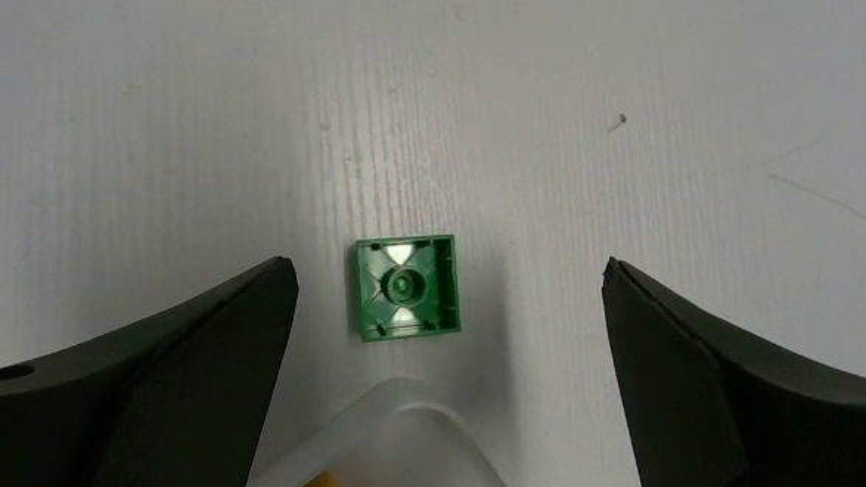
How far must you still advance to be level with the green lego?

2.5cm.

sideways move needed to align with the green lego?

1.7cm left.

